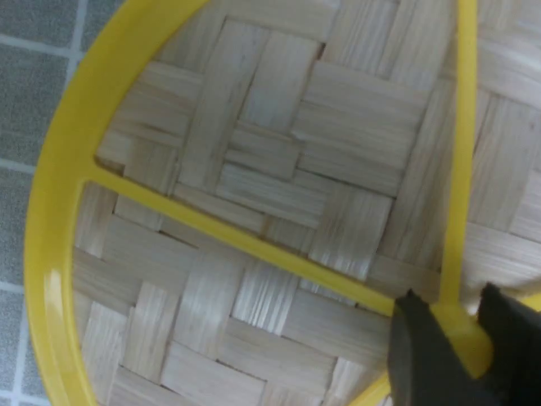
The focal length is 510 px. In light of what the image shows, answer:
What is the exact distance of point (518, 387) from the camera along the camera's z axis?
9.2 cm

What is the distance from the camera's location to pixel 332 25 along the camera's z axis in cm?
13.0

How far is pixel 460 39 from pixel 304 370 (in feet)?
0.309

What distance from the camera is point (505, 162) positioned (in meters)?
0.135

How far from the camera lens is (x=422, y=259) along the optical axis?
138mm

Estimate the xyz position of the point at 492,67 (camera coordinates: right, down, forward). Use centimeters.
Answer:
(5.5, -3.4, 13.1)

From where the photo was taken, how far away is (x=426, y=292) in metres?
0.139

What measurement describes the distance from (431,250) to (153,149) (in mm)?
80

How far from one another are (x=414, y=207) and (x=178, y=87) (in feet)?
0.231

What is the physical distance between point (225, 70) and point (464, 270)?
0.082 metres

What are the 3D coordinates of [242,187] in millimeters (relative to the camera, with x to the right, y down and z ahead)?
(-7, -4, 136)

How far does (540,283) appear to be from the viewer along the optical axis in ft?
0.452

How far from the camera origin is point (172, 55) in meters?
0.138

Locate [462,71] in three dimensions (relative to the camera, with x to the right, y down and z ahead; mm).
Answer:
(48, -33, 132)

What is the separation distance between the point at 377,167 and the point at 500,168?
32 millimetres

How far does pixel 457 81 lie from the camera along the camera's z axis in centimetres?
13.2

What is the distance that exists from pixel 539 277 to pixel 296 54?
0.086m

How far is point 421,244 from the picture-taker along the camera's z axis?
13.8 centimetres
